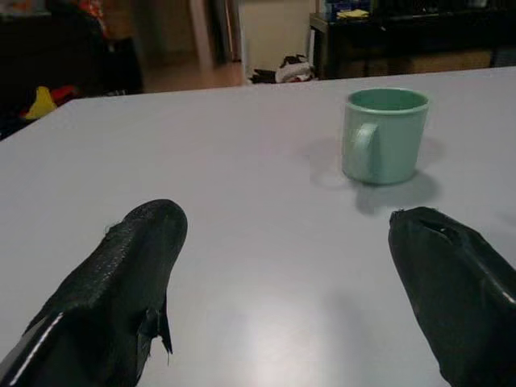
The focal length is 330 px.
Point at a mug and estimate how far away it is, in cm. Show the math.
Position in the image: (383, 134)
Opposite edges: (343, 129), (420, 142)
Apparent span = √((420 − 343)² + (142 − 129)²) = 78 px
Actual span ≈ 7.5 cm
Distance from the camera = focal length × actual span / apparent span = 330 × 7.5 / 78 = 31.7 cm
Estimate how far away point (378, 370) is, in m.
0.183
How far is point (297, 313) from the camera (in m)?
0.219
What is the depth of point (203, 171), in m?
0.391
